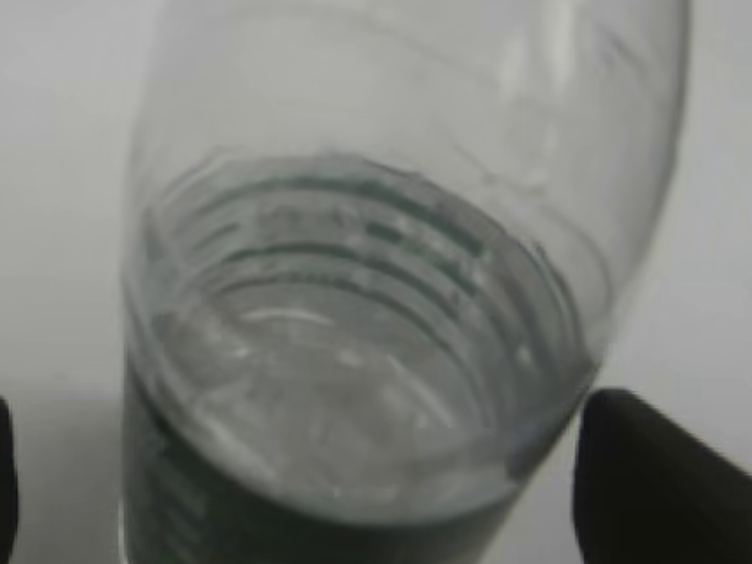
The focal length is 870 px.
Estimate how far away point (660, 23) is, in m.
0.34
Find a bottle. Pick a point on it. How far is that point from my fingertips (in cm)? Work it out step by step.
Where the fingertips would meet: pixel (297, 457), depth: about 12.0 cm
Bottle: pixel (406, 137), depth: about 27.0 cm
Forward = object depth - fingertip depth = 27.0 - 12.0 = 15.0 cm
Right of the fingertips: about 3.7 cm
Down from the fingertips: about -5.5 cm
Distance = sqrt(forward^2 + right^2 + down^2) = sqrt(15.0^2 + 3.7^2 + (-5.5)^2) = 16.4 cm
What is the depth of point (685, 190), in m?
0.26
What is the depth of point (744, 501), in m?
0.09
